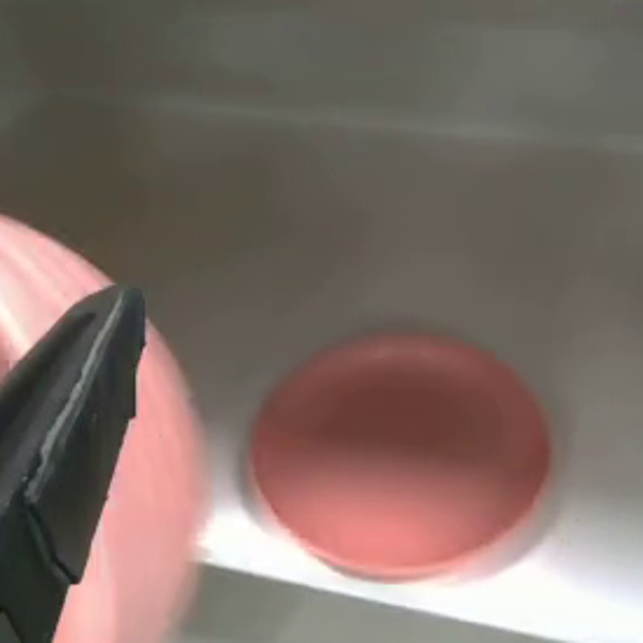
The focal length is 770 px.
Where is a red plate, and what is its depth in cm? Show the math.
Pixel: (400, 454)
Endpoints: (307, 548), (494, 361)
Span in pixels = sqrt((494 - 307)**2 + (548 - 361)**2) = 264 px
Physical span ~ 16.0 cm
Depth = focal length * physical span / span in pixels = 770 * 16.0 / 264 = 46.7 cm
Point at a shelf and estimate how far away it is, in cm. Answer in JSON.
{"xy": [641, 543], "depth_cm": 43.1}
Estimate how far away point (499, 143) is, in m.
0.73
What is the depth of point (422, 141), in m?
0.74
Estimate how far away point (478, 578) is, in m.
0.41
